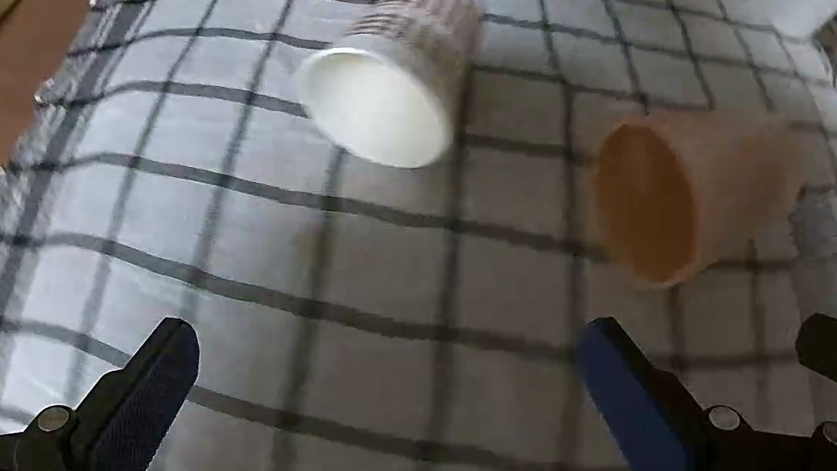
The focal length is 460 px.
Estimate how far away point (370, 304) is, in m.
0.200
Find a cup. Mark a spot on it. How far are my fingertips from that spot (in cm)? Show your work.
Where the fingertips would meet: pixel (387, 310), depth ≈ 13.1 cm
Cup: pixel (383, 92), depth ≈ 19.3 cm
Ahead = object depth - fingertip depth = 19.3 - 13.1 = 6.2 cm
Right of the fingertips ≈ -0.2 cm
Down from the fingertips ≈ -7.6 cm
Total distance = sqrt(ahead^2 + right^2 + down^2) = sqrt(6.2^2 + (-0.2)^2 + (-7.6)^2) = 9.8 cm
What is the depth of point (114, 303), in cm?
20.2
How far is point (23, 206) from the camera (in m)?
0.231
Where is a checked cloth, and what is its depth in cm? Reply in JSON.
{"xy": [391, 458], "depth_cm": 16.7}
